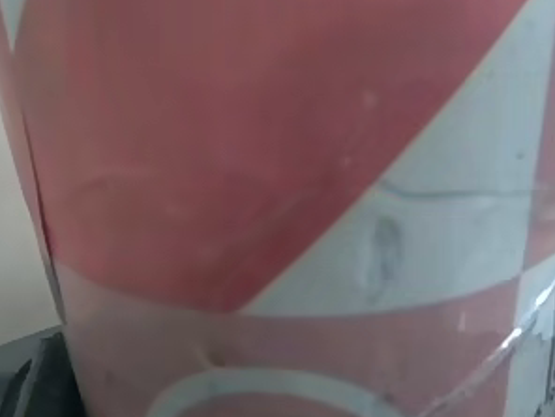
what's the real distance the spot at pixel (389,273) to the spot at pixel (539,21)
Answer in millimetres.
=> Roughly 22 millimetres in a straight line.
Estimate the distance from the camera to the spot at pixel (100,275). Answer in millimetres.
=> It's 61 millimetres away.
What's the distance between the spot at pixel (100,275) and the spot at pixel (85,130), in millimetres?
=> Close to 12 millimetres.
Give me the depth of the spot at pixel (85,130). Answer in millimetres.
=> It's 58 millimetres away.
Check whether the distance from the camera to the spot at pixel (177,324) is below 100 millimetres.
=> Yes
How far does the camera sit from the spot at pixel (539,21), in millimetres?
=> It's about 57 millimetres away.
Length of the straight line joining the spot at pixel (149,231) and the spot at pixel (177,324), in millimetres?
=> It comes to 8 millimetres.
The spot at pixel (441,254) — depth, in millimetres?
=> About 58 millimetres.
